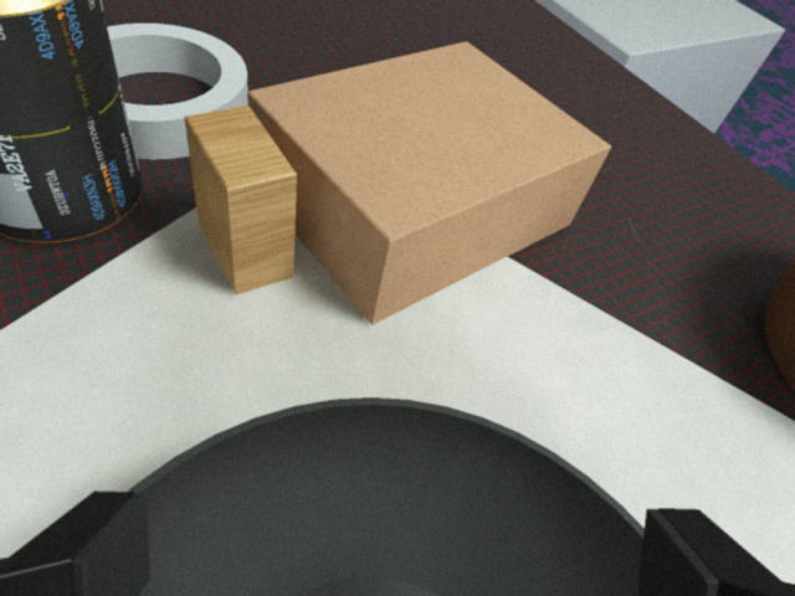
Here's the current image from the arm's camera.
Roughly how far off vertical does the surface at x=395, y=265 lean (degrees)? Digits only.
0
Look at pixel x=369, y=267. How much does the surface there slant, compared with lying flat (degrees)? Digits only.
90
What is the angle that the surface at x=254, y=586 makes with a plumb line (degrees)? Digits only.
50
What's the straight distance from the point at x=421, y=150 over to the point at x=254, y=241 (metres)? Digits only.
0.085
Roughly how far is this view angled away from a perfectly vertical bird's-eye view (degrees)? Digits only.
41
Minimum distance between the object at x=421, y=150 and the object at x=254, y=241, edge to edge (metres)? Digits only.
0.010
